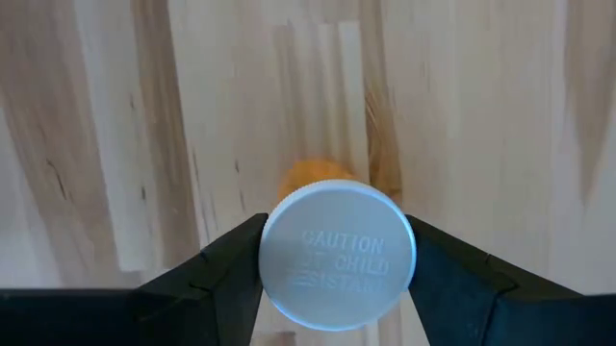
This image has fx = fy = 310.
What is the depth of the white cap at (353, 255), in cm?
8.5
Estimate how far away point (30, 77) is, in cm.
15.4
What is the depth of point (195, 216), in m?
0.16
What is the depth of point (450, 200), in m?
0.16
